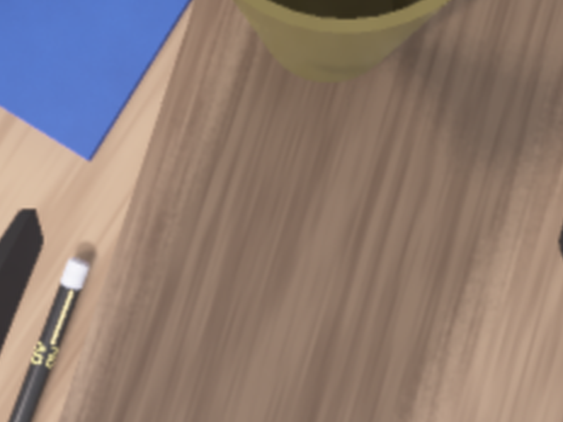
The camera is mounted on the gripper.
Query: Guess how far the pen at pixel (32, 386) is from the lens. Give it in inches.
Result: Estimated at 10.0 inches.
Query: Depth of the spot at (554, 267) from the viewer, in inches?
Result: Somewhere near 10.1 inches.
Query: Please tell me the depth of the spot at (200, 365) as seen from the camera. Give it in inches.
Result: I'd estimate 10.3 inches.
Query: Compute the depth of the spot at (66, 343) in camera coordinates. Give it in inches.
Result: I'd say 10.3 inches.
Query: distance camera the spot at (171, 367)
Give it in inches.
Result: It's roughly 10.3 inches from the lens.
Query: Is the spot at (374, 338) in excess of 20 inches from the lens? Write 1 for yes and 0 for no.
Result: 0
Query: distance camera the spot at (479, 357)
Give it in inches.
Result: Its depth is about 10.1 inches.
